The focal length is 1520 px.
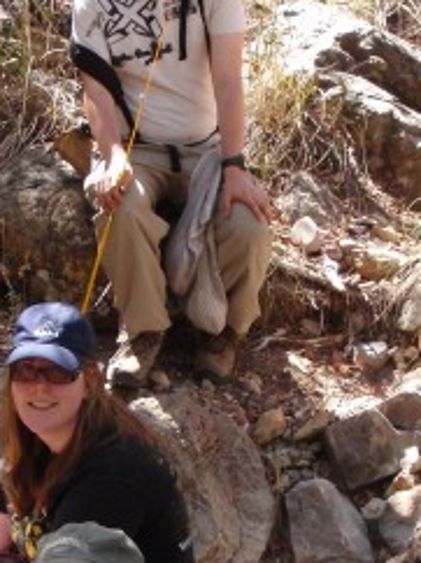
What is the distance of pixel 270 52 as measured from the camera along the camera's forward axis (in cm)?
608

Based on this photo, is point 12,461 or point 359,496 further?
point 359,496

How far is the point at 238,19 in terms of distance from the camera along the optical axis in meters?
4.61

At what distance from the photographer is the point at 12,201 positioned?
17.0 feet

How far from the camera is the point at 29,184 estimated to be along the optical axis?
17.1ft

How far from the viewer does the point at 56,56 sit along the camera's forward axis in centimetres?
599

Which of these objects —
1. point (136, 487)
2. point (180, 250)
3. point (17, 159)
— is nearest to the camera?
point (136, 487)

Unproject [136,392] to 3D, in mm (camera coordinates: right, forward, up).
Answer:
(-229, 4664, -339)

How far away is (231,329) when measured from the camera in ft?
15.9

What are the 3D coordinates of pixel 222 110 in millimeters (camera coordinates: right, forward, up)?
(35, 4581, 504)

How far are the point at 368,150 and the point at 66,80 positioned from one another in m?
1.21

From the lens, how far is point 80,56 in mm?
4657

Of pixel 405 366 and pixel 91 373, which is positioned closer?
pixel 91 373

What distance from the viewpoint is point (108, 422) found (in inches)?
131

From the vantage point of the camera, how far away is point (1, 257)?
17.1 feet

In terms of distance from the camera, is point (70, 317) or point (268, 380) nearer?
point (70, 317)

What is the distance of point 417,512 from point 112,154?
142 centimetres

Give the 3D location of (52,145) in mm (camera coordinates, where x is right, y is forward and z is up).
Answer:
(-557, 5429, 476)

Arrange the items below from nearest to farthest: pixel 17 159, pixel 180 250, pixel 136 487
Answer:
pixel 136 487, pixel 180 250, pixel 17 159

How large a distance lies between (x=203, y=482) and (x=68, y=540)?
1843mm

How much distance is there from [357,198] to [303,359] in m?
0.95

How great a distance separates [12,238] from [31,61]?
96cm

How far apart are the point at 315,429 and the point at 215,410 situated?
0.34m
